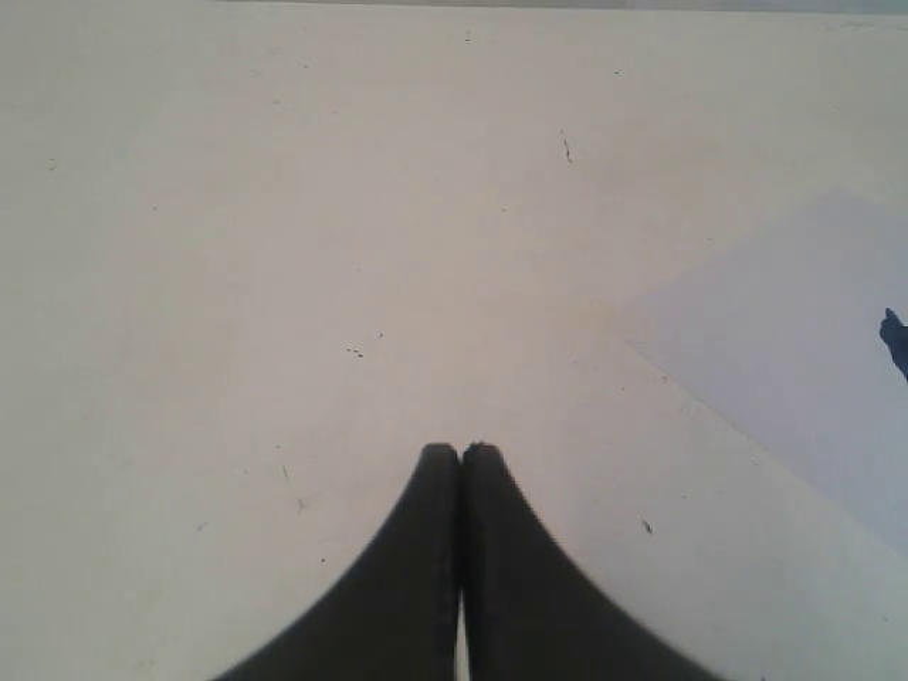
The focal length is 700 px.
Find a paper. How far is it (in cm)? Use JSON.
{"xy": [795, 356], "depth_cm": 32.0}
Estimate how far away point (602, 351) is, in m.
0.322
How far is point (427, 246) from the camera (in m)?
0.376
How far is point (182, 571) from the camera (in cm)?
24.0
